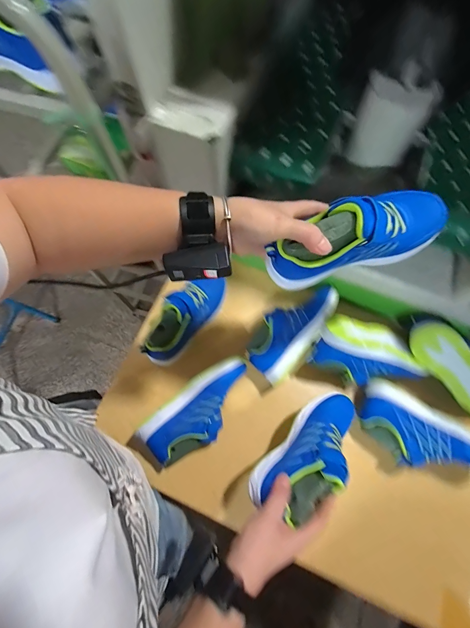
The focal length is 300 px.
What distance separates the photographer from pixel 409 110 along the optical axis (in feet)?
1.458

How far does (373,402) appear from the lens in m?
0.529

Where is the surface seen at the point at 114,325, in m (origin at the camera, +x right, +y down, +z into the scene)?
(-0.576, 0.056, 1.437)

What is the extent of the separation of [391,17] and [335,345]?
0.545 meters

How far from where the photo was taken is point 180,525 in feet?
1.732

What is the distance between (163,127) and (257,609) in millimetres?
1530

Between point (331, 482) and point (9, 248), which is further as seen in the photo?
point (331, 482)

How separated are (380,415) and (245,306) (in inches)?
12.85

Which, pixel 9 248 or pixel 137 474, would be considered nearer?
pixel 9 248

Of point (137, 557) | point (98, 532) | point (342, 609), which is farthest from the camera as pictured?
point (342, 609)

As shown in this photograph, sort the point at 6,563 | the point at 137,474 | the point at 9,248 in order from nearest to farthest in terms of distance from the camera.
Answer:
the point at 6,563 → the point at 9,248 → the point at 137,474

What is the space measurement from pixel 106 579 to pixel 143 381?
0.408m

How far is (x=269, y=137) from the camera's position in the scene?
18.29 inches

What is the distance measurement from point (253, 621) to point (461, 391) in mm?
1184

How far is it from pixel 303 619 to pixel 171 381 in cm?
111.8

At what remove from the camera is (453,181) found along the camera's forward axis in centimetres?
44.2

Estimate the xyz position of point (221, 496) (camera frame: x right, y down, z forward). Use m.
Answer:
(-0.024, 0.321, 0.526)

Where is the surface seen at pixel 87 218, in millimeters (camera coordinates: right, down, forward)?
(-139, -90, 282)

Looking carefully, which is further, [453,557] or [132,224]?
[453,557]

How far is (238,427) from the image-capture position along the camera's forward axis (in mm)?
570

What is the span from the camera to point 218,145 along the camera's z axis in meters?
0.419

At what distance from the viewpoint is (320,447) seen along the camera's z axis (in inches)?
17.31

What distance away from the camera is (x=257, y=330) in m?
0.600
